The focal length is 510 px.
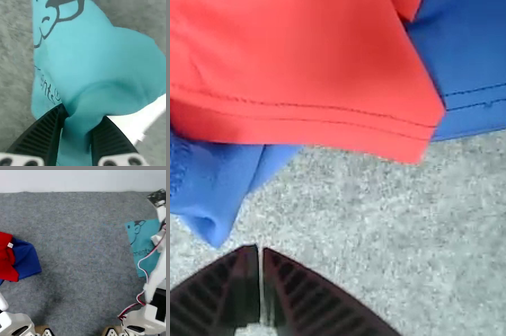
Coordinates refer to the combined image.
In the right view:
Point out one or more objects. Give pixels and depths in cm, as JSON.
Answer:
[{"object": "red shirt", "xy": [265, 24], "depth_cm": 15.3}]

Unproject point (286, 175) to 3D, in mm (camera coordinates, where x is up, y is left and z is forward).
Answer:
(-3, 22, 215)

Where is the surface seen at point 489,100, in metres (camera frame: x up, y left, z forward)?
(0.026, -0.058, 0.205)

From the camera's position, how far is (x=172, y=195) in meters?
0.143

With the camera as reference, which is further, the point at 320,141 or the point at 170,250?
the point at 170,250

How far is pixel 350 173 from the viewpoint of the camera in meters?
0.216

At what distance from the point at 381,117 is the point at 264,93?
0.160 feet

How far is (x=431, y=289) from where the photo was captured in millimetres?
235

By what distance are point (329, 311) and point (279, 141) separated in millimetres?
88

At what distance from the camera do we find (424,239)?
228 millimetres

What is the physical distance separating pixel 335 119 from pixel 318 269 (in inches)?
3.06

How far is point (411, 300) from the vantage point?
0.236 m

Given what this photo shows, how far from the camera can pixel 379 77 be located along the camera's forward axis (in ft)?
0.591

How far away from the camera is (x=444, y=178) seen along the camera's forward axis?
0.220 metres

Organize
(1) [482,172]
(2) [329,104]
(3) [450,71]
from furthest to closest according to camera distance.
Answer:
(1) [482,172] → (3) [450,71] → (2) [329,104]

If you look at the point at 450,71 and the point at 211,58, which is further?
the point at 450,71

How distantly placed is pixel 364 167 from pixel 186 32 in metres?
0.097

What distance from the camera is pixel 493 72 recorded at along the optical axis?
0.662 ft
